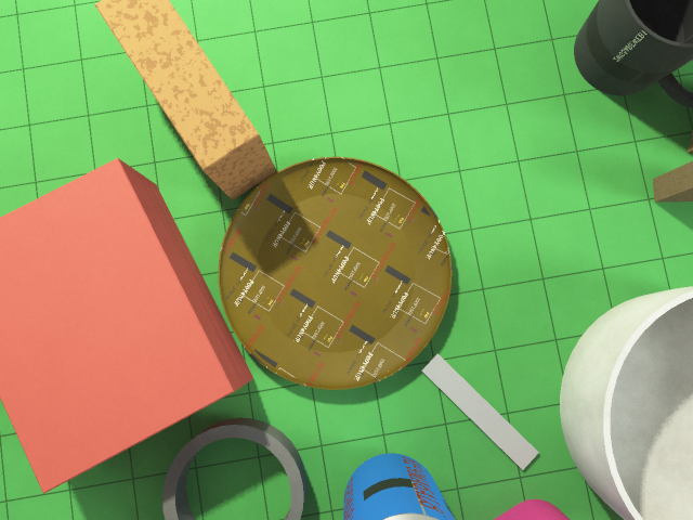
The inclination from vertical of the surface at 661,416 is 90°.
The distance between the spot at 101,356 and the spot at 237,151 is 14.6 centimeters.
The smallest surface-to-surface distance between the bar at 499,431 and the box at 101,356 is 11.9 centimeters.
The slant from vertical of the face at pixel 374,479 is 0°.
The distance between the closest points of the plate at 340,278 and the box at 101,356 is 0.5 centimeters.
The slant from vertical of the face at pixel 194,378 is 90°.
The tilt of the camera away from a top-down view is 6°.
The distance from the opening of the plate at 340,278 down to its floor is 1.2 centimeters.
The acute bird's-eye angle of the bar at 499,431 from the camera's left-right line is 44°.
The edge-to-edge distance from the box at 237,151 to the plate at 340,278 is 0.4 centimeters.
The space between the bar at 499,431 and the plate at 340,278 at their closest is 1.4 centimeters.
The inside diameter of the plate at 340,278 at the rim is 16.2 centimeters.
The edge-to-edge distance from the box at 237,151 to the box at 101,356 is 4.0 centimeters.
